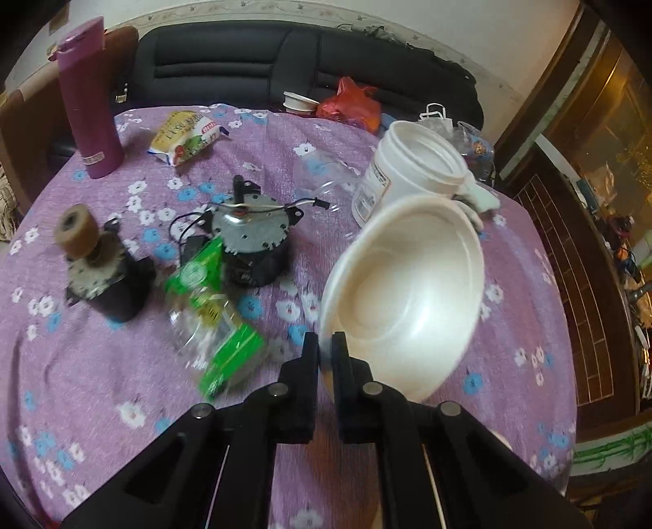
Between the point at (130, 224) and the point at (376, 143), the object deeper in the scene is the point at (376, 143).
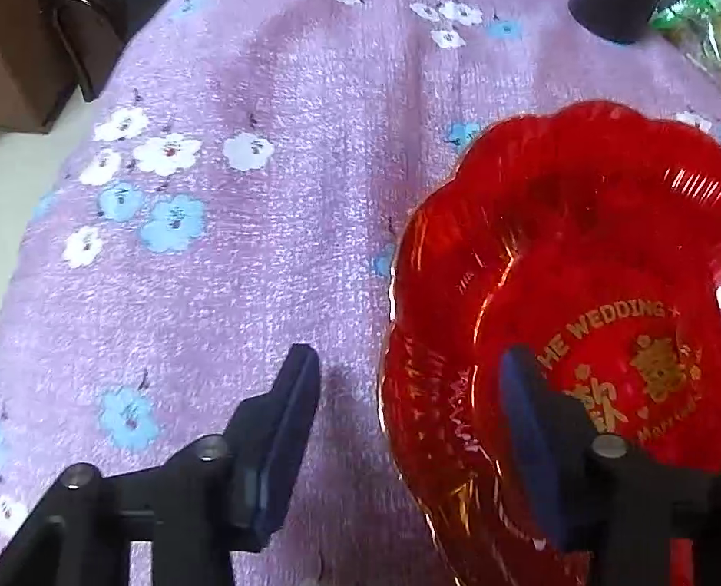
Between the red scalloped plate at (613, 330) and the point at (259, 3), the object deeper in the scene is the point at (259, 3).
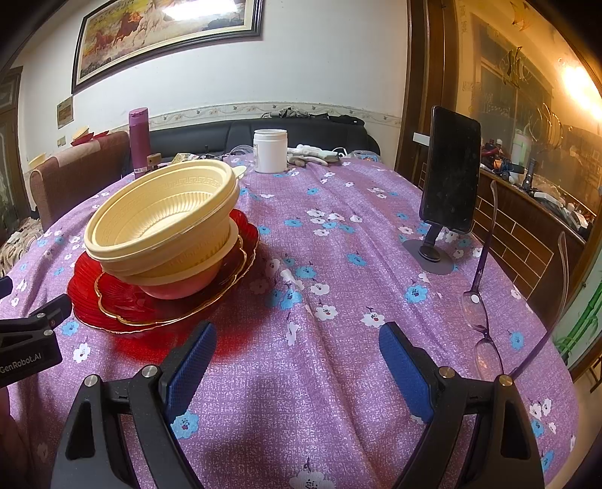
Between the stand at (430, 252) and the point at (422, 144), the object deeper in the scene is the point at (422, 144).
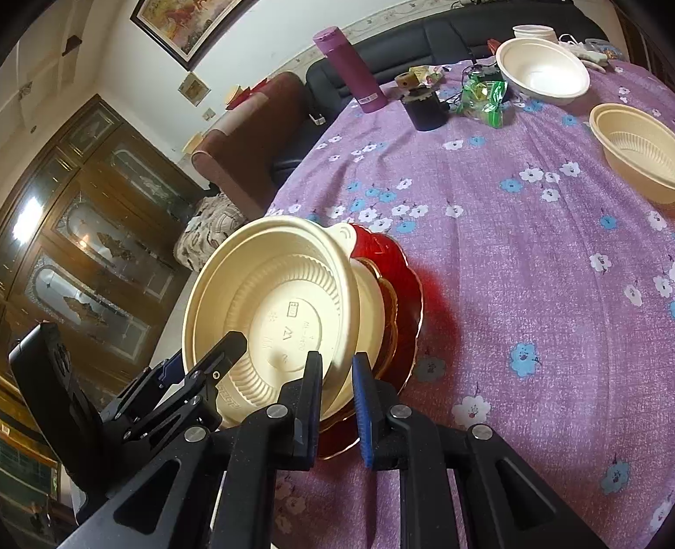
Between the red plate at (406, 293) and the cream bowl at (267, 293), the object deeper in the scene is the cream bowl.
